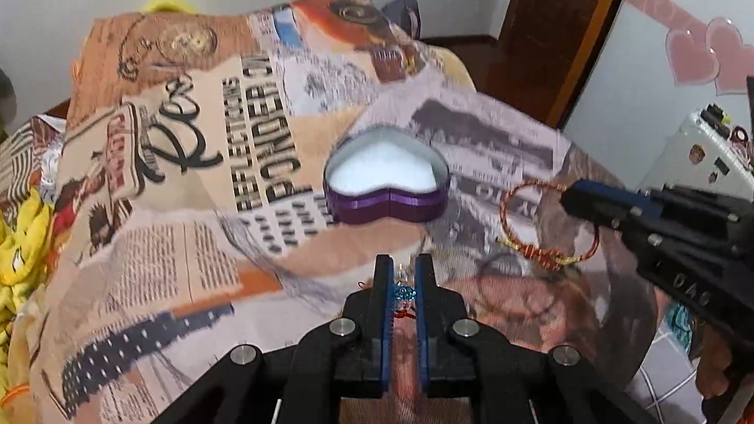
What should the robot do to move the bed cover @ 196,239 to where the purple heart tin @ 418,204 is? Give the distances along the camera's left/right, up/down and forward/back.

Right by 0.164 m; up by 0.026 m; forward by 0.044 m.

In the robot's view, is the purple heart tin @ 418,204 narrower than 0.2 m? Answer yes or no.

Yes.

